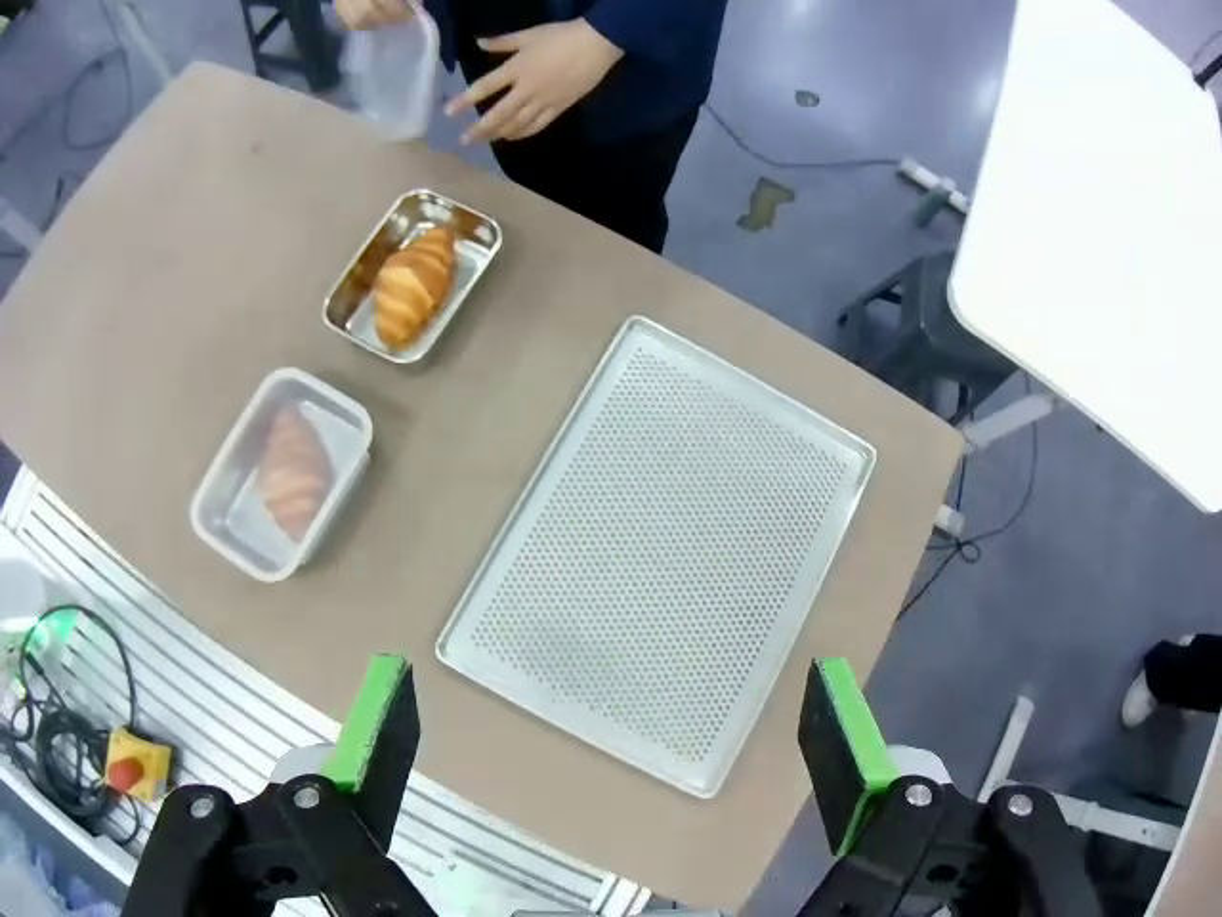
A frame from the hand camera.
Which is the smaller object in reality, the container at pixel <231, 516> or the perforated tray at pixel <634, 606>? the container
which way does the bread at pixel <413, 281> need to move to get to the perforated tray at pixel <634, 606>? left or right? right
Measured from the bread, is the perforated tray at pixel <634, 606> up or down in the camera frame? down
